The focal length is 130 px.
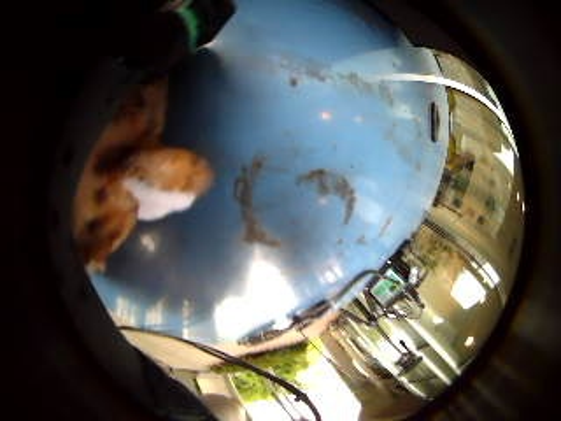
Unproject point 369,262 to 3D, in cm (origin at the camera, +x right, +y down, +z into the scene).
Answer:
(13.7, 9.7, 18.1)

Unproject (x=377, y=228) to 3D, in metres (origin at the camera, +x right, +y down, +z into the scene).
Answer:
(0.110, 0.031, 0.135)

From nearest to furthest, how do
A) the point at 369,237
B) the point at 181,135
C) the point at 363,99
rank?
1. the point at 181,135
2. the point at 363,99
3. the point at 369,237

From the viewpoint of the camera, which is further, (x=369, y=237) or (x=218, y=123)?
(x=369, y=237)

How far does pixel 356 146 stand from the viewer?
70 mm

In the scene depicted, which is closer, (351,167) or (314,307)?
(351,167)

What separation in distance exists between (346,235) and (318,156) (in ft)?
0.254

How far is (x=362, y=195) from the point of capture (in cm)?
9.3

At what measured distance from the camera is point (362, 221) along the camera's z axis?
0.109 m

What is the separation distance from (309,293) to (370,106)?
187 millimetres

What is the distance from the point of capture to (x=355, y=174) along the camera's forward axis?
80mm

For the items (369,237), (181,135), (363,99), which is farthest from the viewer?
(369,237)

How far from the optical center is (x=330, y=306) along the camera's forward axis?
17.3 centimetres

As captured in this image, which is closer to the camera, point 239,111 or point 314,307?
point 239,111

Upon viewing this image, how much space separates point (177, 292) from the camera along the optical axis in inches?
2.47

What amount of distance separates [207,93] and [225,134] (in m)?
0.017

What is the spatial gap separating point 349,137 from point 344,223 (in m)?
0.063

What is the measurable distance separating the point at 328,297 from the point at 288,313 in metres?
0.072

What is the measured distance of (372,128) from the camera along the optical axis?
0.231 feet

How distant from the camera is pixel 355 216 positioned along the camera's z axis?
10.0cm

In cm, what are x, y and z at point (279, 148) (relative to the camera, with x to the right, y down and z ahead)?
(-0.2, -2.3, 5.4)

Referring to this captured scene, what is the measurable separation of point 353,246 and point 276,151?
4.75 inches

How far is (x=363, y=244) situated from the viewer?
134 mm
